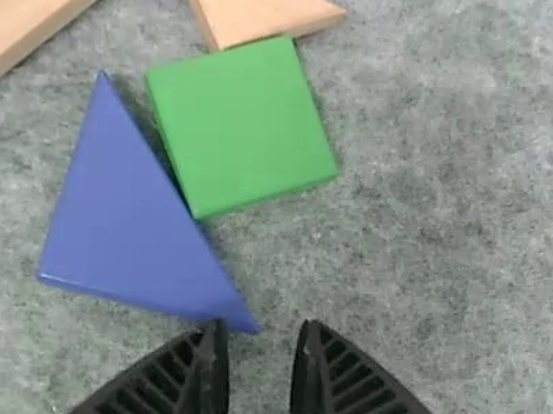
1. What's the as-the-crow-flies distance from the dark blue triangle at pixel [130, 221] to the surface at [184, 58] in inches?
1.7 inches.
2. What depth would a depth sensor at the camera report for the green square at pixel [241, 123] in inches?
5.7 inches.
3. The green square at pixel [241, 123] from the surface at [497, 221], distance in inches?
2.9 inches.
4. From the camera, how far is the dark blue triangle at pixel [130, 221] in inches?
5.3 inches.
5. Quick one: depth of the surface at [497, 221] in inches?
6.5 inches.
6. Is it more than 3 inches from the camera to the surface at [505, 213]? Write 1 for yes and 0 for no.
1
7. distance from the surface at [505, 213] to the surface at [380, 278] in inches?
1.6 inches.
8. Depth estimate for the surface at [498, 221], please. I need it in inches.
6.5 inches.
